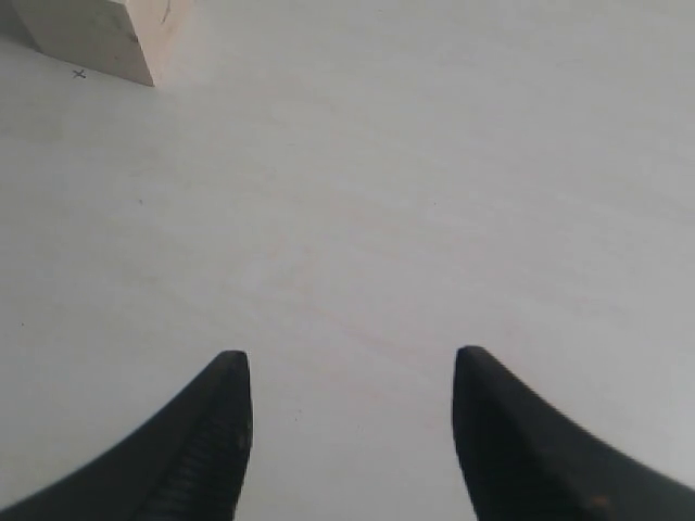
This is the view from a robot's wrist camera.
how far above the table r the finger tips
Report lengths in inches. 8.5 in.
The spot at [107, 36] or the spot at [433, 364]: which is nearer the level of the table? The spot at [433, 364].
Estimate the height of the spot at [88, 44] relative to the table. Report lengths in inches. 1.2 in.
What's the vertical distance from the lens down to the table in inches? 13.3 in.
